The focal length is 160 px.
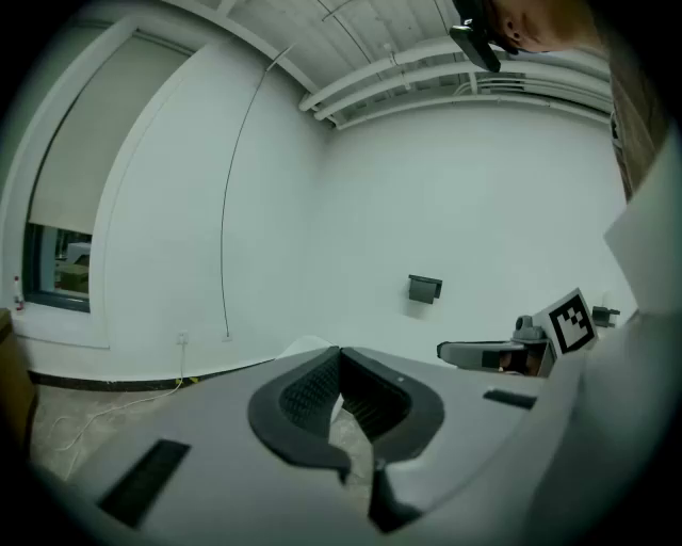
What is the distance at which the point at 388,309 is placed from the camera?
1.005 metres

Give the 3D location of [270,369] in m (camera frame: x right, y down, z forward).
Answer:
(-0.036, 0.050, 0.070)

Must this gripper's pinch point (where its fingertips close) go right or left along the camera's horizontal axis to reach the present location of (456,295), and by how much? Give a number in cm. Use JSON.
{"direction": "right", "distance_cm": 63.5}

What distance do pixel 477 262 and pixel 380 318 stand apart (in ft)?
2.210

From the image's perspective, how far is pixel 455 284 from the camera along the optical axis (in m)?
0.788

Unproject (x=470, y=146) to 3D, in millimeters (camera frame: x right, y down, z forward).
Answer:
(880, -843, 749)

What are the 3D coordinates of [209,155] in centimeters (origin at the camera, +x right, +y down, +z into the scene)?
(-90.1, -79.5, 77.7)

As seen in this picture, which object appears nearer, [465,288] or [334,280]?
[465,288]

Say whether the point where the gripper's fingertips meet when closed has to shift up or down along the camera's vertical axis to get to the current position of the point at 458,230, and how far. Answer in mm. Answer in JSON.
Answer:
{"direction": "up", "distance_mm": 285}

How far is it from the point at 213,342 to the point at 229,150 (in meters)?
1.434

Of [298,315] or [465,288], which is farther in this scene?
[298,315]

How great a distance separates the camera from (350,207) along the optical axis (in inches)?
50.76

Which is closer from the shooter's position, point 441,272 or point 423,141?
point 441,272

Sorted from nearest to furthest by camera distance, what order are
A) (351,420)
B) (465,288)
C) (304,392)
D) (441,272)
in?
(304,392) → (351,420) → (465,288) → (441,272)

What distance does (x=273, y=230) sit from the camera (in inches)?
50.56

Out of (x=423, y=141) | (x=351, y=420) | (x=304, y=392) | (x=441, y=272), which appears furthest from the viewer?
(x=423, y=141)

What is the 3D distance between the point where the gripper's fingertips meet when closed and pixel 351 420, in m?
0.758

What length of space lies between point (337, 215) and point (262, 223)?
24.78 inches

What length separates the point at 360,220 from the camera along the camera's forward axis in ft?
3.977

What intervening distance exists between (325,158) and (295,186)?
0.558m

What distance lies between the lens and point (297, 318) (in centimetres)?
151.0

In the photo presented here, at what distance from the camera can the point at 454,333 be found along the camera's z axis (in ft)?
2.477

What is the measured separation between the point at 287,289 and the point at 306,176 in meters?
1.134

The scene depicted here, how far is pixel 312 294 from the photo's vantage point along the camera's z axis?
1424 mm

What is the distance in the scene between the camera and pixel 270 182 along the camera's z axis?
3.893ft

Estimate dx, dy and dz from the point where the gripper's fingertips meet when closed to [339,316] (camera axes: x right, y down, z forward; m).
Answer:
(-0.018, 0.301, 1.114)

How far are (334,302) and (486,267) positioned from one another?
1055mm
